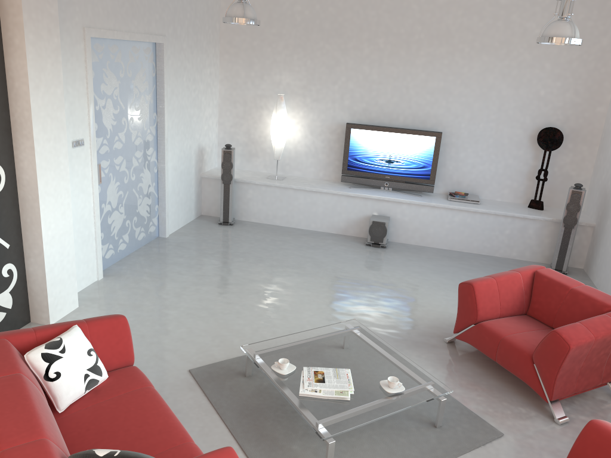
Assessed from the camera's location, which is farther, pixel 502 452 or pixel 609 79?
pixel 609 79

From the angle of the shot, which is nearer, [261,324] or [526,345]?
[526,345]

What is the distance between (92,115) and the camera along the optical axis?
5178 mm

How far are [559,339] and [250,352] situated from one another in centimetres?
226

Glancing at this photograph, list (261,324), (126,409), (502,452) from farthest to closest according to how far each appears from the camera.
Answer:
1. (261,324)
2. (502,452)
3. (126,409)

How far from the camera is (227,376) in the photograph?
4.15 m

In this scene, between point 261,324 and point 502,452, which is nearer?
point 502,452

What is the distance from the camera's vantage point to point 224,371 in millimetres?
4220

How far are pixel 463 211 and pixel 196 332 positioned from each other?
4.17 meters

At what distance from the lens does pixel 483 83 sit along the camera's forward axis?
23.9 feet

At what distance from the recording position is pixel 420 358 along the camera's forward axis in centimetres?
463

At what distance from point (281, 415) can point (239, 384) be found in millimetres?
477

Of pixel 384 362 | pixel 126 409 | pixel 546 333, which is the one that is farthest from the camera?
pixel 546 333

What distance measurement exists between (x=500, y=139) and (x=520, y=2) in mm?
1782

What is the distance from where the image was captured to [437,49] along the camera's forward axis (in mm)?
7292

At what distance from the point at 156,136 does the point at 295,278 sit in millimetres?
2548

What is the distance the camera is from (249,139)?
327 inches

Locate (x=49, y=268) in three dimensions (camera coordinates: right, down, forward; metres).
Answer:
(-2.22, 0.34, 4.60)

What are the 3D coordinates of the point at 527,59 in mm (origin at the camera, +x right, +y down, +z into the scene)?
(2963, -2269, 7072)

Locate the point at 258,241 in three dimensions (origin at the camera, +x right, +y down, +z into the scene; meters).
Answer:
(-0.65, 0.17, 7.20)

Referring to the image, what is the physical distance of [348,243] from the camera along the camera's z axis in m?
7.42

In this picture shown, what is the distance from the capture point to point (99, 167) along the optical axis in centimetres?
561

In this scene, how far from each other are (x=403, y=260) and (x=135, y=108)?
380cm
